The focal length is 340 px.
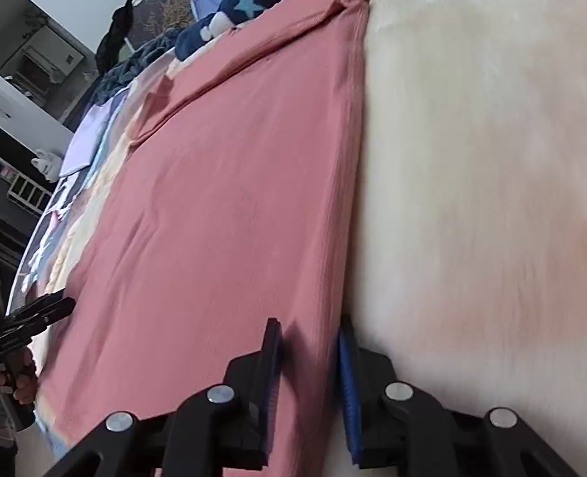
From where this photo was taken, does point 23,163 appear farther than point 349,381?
Yes

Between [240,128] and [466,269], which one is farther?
[240,128]

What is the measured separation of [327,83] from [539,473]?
0.201 metres

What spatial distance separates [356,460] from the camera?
6.5 cm

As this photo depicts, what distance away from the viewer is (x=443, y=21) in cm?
14.3

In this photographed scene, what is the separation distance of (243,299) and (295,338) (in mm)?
42

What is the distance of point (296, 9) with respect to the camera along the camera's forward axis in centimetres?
29.4

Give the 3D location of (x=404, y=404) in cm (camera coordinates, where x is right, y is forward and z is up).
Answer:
(2.5, 7.0, -3.9)

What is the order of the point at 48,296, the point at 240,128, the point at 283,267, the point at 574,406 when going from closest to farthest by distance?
1. the point at 574,406
2. the point at 283,267
3. the point at 240,128
4. the point at 48,296

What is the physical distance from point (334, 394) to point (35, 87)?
458.9cm

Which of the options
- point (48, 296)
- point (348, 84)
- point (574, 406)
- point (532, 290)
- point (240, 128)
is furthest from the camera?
point (48, 296)

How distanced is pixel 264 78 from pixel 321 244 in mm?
192

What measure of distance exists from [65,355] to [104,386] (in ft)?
0.416

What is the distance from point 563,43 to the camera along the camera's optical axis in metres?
0.086

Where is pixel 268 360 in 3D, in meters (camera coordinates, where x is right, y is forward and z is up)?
(-0.007, 0.094, -0.035)

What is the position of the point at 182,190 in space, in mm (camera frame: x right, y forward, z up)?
(-83, 245, 36)

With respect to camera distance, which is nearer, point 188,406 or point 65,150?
point 188,406

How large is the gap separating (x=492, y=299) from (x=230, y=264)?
0.120 m

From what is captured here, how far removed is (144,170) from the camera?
0.345m

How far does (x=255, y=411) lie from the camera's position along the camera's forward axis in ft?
0.244

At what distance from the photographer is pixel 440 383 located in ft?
0.272

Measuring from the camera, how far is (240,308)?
0.480 ft

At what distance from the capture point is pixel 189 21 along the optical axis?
1.139m
